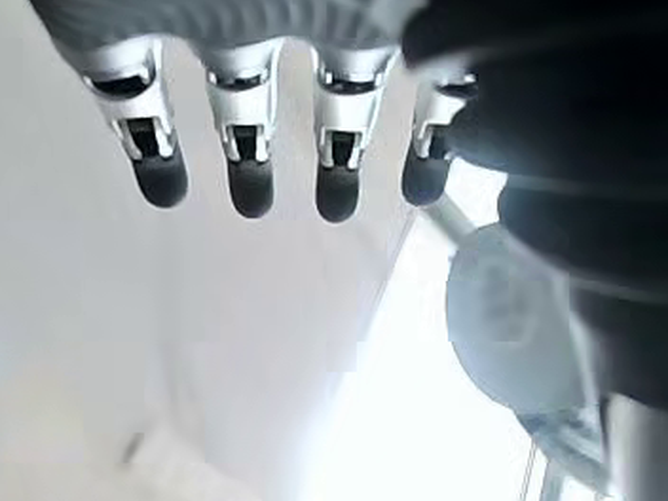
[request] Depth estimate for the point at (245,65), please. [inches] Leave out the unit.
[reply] 6.7
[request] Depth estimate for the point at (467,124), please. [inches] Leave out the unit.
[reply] 2.8
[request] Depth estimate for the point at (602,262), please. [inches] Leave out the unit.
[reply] 2.6
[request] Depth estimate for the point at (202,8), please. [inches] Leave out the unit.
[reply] 3.9
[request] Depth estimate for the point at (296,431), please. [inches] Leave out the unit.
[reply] 37.4
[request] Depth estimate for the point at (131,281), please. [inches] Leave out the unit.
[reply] 33.2
